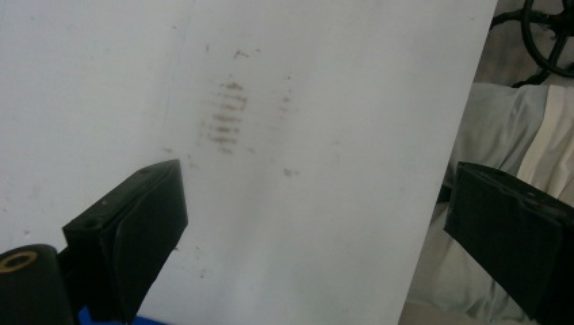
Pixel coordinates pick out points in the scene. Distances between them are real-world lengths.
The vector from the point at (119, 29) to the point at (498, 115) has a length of 49.0 cm.
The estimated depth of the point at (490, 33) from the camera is 95.6 cm.
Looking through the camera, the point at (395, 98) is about 30.5 cm away.
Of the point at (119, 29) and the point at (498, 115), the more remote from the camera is the point at (498, 115).
